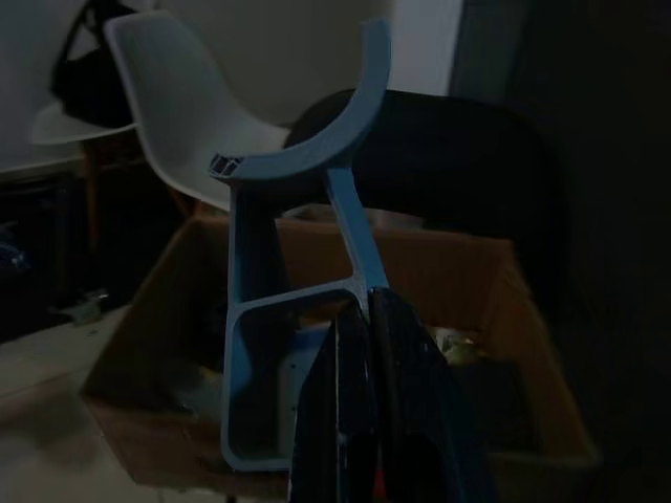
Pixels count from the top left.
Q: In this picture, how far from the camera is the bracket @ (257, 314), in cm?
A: 11.9 cm
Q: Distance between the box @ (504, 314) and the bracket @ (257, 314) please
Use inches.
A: 17.6 in
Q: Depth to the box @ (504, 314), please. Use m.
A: 0.502 m
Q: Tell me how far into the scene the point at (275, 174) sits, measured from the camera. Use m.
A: 0.118 m
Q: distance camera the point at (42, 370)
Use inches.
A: 37.4 in
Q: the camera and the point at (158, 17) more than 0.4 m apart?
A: yes
